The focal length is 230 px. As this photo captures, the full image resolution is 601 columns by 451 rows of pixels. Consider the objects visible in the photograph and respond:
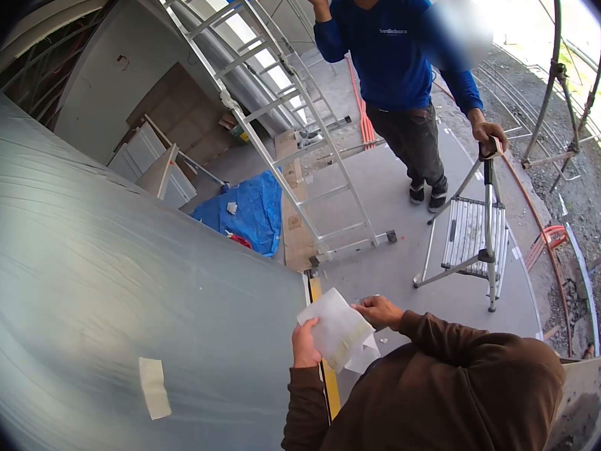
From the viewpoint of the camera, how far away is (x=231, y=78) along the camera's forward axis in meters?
1.772

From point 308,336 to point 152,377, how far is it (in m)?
0.456

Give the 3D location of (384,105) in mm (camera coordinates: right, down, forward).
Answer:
(351, -511, 845)

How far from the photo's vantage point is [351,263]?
59.47 inches

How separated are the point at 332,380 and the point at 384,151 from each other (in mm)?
1703

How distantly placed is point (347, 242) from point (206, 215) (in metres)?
1.690

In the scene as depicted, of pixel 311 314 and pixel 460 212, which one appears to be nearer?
pixel 311 314

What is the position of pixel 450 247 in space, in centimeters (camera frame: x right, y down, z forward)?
(62.8, 8.8, 82.6)

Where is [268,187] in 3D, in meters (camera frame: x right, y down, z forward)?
(-0.308, -0.361, 2.217)

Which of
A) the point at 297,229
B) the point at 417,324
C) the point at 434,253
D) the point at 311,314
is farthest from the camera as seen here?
the point at 297,229

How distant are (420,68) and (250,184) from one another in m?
2.007

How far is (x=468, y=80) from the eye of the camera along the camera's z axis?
44.0 centimetres

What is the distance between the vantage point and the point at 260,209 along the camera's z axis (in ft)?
6.977

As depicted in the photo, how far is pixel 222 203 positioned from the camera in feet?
7.950

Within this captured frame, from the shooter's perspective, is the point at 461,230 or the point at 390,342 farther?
the point at 390,342

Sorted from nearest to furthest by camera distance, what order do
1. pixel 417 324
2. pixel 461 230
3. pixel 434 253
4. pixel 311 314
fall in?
pixel 417 324 < pixel 311 314 < pixel 461 230 < pixel 434 253

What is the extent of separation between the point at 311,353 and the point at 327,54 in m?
0.957

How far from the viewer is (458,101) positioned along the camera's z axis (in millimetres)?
486

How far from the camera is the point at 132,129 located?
2.493 metres

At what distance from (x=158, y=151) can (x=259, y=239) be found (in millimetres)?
1761

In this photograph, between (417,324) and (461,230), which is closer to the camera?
(417,324)

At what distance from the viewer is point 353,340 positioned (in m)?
0.423

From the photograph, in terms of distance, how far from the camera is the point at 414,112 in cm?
80.1
